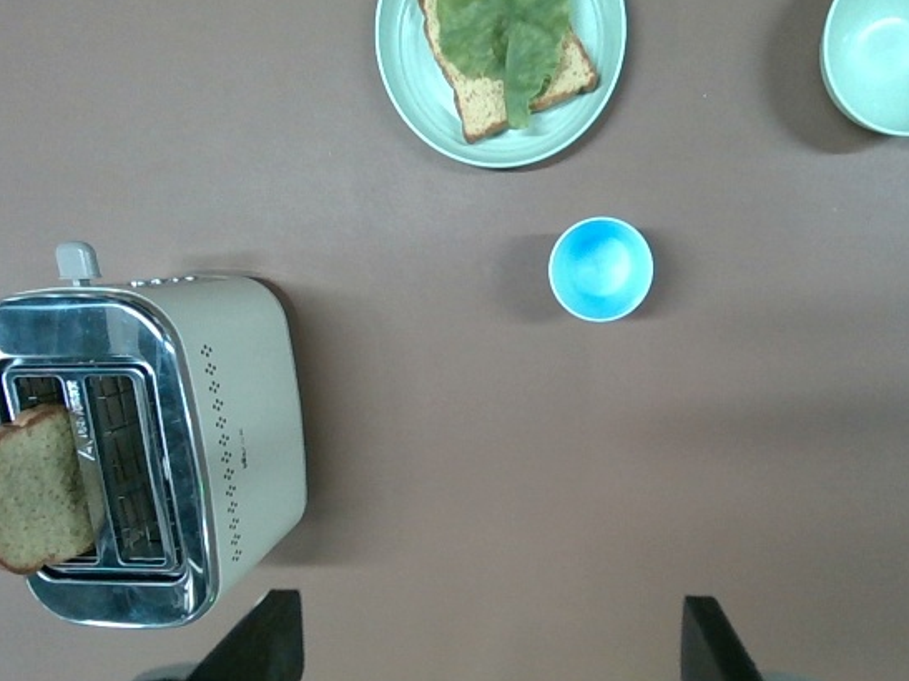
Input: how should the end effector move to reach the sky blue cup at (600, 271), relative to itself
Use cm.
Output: Go 6.7 cm to the right, 12.7 cm up and 40.5 cm forward.
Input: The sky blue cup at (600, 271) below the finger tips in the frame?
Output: No.
